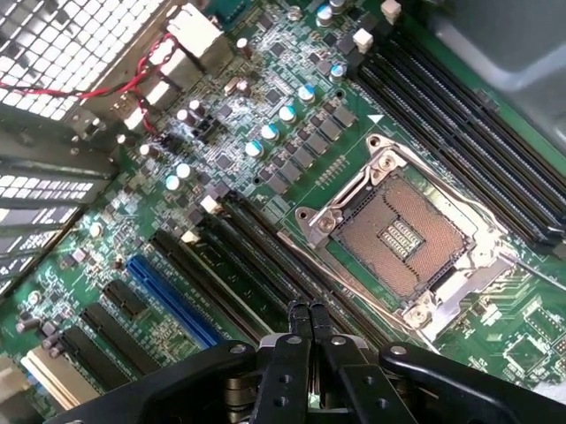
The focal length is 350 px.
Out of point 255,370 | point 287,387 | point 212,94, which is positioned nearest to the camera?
point 287,387

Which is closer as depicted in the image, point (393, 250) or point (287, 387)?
point (287, 387)

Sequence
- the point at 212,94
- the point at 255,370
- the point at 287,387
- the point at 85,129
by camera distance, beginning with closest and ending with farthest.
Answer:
the point at 287,387
the point at 255,370
the point at 85,129
the point at 212,94

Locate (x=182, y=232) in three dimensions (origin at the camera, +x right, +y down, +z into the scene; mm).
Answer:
(-58, 10, 201)

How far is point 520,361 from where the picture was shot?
0.612 ft

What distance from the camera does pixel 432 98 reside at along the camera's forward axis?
0.184m

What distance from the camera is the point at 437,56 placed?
18.6 cm

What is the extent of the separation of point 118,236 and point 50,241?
0.134 feet

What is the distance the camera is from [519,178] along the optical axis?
0.180 metres

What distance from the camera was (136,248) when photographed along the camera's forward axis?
207mm

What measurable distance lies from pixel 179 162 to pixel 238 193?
3.9 cm

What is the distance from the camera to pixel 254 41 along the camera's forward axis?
0.197 metres

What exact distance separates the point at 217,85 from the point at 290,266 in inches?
4.40

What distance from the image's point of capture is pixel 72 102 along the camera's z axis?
0.165 meters

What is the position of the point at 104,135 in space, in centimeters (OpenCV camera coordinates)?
(-10.0, -4.5, 19.4)

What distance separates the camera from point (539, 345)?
186 millimetres

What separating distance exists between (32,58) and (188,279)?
0.399 feet

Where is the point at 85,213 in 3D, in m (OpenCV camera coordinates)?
(-0.119, -0.002, 0.209)

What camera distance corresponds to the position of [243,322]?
0.191 m

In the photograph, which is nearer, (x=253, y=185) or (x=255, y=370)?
(x=255, y=370)

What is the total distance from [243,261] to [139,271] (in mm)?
60
